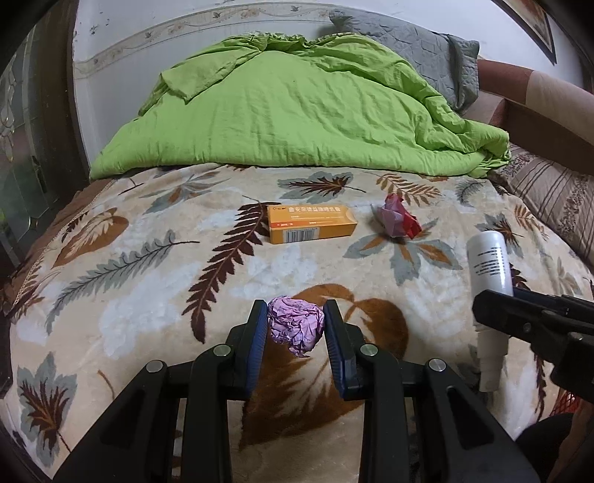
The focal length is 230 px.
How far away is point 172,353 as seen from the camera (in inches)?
5.78

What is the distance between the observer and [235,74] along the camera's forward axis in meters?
0.457

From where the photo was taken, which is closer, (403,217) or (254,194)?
(403,217)

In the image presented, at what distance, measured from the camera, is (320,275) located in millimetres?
229

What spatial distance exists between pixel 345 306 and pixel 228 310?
4.07 inches

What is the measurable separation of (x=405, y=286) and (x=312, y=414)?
155 mm

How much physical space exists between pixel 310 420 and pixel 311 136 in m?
0.502

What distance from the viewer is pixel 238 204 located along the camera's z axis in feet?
1.081

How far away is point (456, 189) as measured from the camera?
0.437 metres

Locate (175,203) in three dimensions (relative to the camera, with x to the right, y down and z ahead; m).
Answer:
(-0.197, -0.072, 0.333)

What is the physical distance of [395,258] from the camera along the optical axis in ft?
0.819

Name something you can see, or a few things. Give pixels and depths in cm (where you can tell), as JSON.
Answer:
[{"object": "grey pillow", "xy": [415, 60]}, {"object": "crumpled red wrapper", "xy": [398, 222], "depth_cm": 25.3}, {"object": "leaf-patterned blanket", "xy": [148, 282], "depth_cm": 20.3}, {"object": "orange medicine box", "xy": [311, 224], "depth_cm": 26.1}, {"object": "heaped green quilt", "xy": [297, 112], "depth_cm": 48.6}, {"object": "crumpled purple wrapper ball", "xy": [295, 328], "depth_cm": 10.4}]

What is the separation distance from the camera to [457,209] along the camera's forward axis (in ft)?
1.145

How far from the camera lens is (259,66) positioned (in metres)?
0.472

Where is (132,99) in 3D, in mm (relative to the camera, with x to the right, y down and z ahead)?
(-684, -619, 619)

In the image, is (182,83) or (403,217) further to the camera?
(182,83)

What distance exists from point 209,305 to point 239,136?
0.394 metres

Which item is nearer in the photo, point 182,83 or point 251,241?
point 251,241
